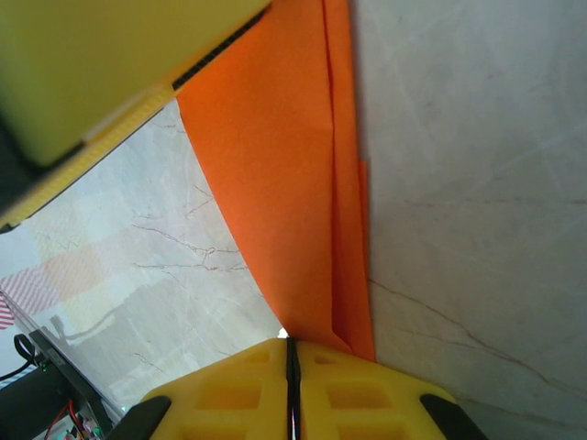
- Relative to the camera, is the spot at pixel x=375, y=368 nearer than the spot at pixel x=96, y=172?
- Yes
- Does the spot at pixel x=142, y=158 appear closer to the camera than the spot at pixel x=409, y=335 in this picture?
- No
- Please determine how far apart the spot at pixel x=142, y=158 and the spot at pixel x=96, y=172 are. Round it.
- About 4 centimeters, straight-line.
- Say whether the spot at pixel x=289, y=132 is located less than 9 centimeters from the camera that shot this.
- Yes
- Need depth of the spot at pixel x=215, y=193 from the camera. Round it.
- Maybe 9 centimeters.
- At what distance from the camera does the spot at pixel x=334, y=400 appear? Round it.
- I'd say 7 centimeters.
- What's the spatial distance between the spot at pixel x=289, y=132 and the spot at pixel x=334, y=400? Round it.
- My estimate is 5 centimeters.
